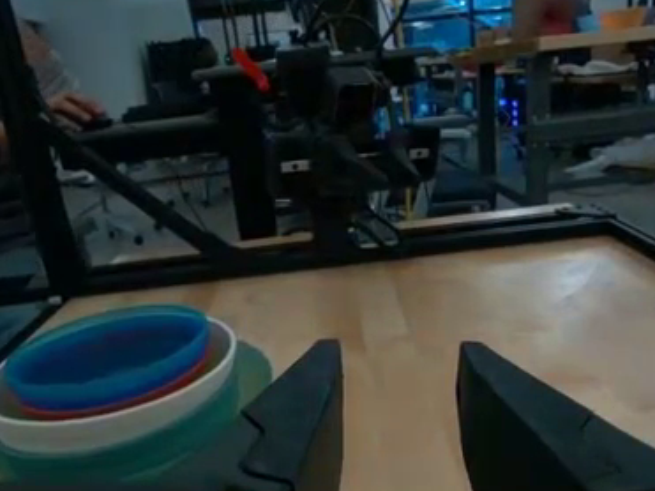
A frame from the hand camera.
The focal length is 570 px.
### Is the separation between the spot at x=106, y=354 and the camera under 20cm?
No

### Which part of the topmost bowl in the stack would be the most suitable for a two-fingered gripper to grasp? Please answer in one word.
Rim

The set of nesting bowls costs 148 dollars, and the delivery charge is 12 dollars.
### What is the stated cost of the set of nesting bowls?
148 dollars

### I want to know how far point x=583, y=230 is from the camera. Reply in plain English.
Its depth is about 77.8cm.

### I'd like to know the distance between point x=401, y=396 and the spot at x=106, y=354. Reply in plain English.
Approximately 22.1cm.

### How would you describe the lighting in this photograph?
The scene is rather dimly lit.

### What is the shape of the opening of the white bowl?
Round

### point x=11, y=424 vs point x=615, y=468, which is further away
Reply in plain English.
Point x=11, y=424 is more distant.

